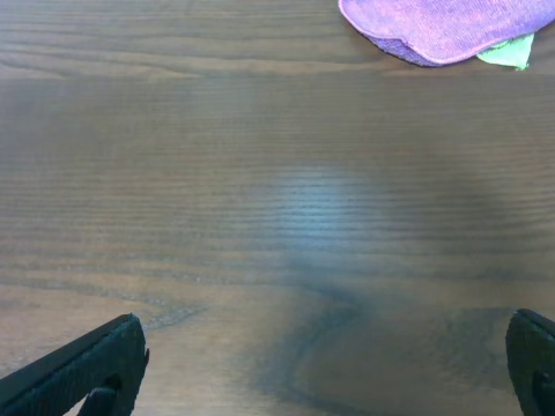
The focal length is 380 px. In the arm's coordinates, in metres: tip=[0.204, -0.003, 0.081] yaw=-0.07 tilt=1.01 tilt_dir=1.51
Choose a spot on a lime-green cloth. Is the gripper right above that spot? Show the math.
Lime-green cloth: pixel (508, 53)
Spot straight below the gripper: (320, 392)
Gap right in the image ≈ 0.147 m
Gap up in the image ≈ 0.241 m
Image right, in the arm's axes = (cos(yaw), sin(yaw)) = (cos(-0.07), sin(-0.07)) = (0.998, -0.070)
Image up, in the arm's axes = (-sin(yaw), cos(yaw)) = (0.070, 0.998)
Move = gap right × image right + gap up × image up = 0.147 × (0.998, -0.070) + 0.241 × (0.070, 0.998) = (0.164, 0.230) m
Goal = tip + move = (0.204, -0.003) + (0.164, 0.230) = (0.368, 0.227) m
Length of the move = √(0.164² + 0.230²) = 0.282 m
Lined up (within 0.02 m)? 0.282 ≥ 0.02, so no
